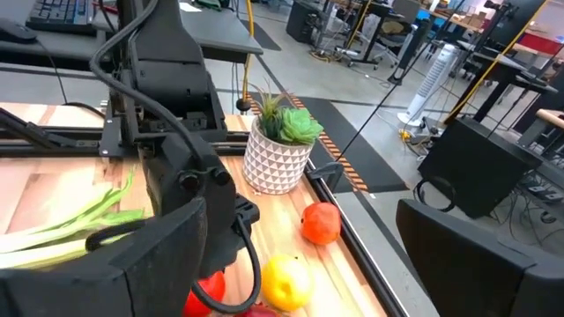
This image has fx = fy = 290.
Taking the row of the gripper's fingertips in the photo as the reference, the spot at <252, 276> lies below it.
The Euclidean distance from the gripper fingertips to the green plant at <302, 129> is 433 millimeters.
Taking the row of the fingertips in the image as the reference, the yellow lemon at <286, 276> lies below it.
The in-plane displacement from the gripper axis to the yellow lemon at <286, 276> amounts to 2 millimeters left and 229 millimeters down.
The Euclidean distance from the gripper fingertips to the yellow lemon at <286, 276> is 314 millimeters.
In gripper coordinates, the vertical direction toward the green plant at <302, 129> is down.
